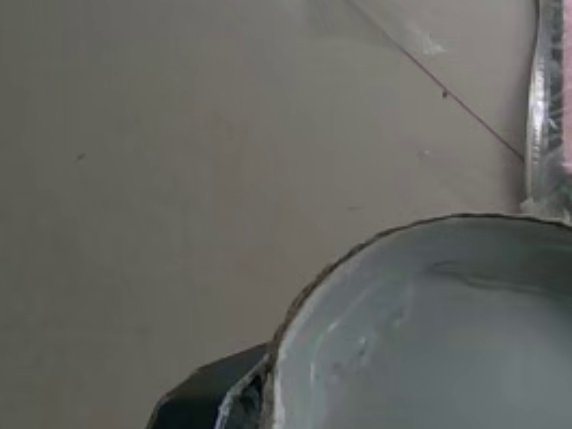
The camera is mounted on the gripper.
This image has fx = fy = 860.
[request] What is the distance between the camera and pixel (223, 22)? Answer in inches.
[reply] ~17.7 in
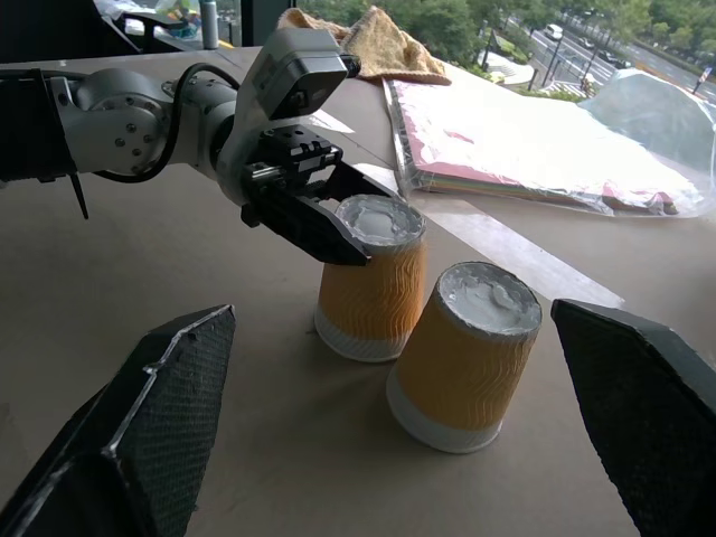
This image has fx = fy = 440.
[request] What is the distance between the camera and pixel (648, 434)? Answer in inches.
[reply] ~2.7 in
